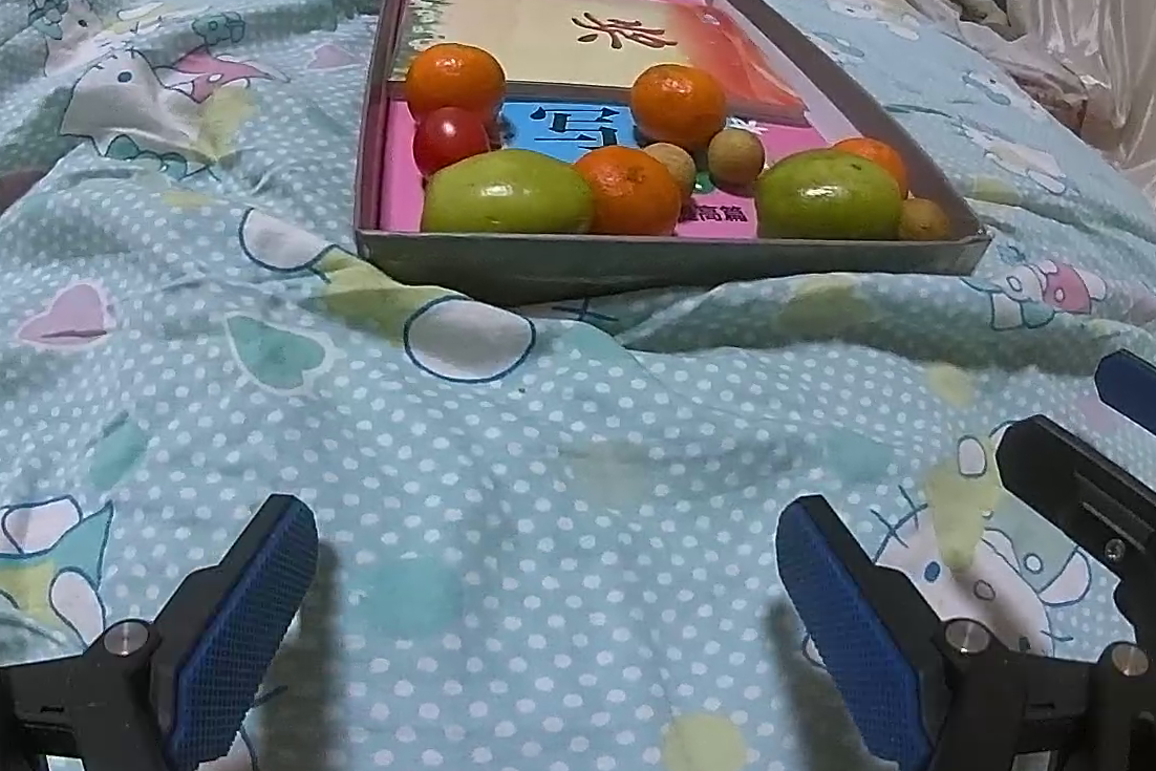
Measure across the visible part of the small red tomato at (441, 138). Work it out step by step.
True size ≈ 2.9 cm
Edge pixels: (413, 151), (488, 118)
Size in the image = √((488 - 413)² + (151 - 118)²) = 82 px
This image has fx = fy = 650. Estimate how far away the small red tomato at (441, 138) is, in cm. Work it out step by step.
Depth = focal length · true size / size in the image = 650 · 2.9 / 82 = 23.0 cm
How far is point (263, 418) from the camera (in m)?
0.138
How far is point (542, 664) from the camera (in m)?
0.121
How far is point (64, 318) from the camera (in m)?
0.159
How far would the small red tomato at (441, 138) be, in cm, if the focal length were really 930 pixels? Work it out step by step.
Depth = focal length · true size / size in the image = 930 · 2.9 / 82 = 32.9 cm
